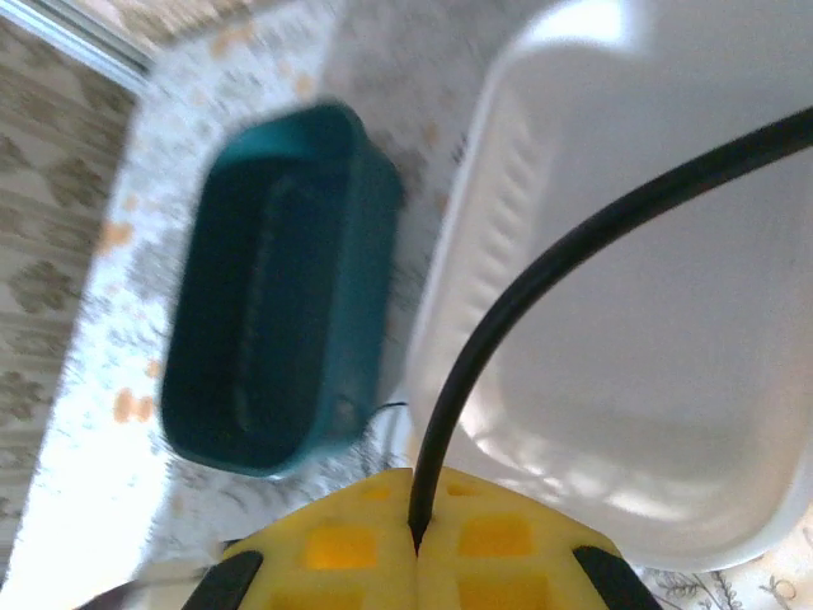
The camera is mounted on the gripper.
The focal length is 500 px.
<question>What is the direct line distance between the teal plastic tray located at (272, 375) and the white tray located at (644, 406), in centimeters? Tell me briefly.</question>
<answer>Straight line: 26.3 centimeters.</answer>
<question>How long is the teal plastic tray located at (272, 375) physically, in centimeters? Tell me briefly.</question>
<answer>Best guess, 24.1 centimeters.</answer>
